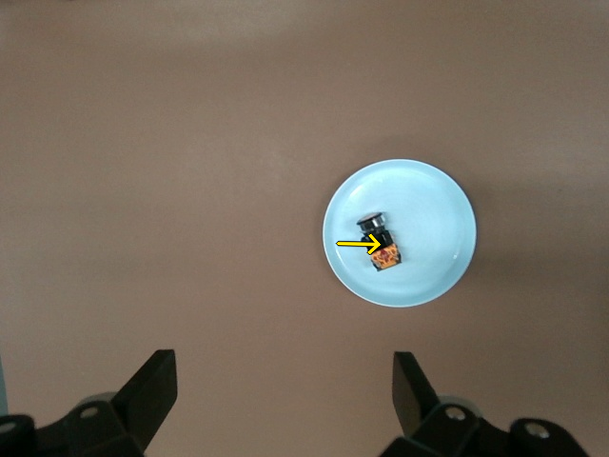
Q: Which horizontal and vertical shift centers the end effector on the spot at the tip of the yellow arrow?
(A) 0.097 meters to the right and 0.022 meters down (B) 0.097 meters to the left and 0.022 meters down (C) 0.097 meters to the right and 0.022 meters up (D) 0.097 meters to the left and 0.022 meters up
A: (C)
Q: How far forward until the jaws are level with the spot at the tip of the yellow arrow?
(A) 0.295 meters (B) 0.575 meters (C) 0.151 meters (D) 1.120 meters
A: (A)
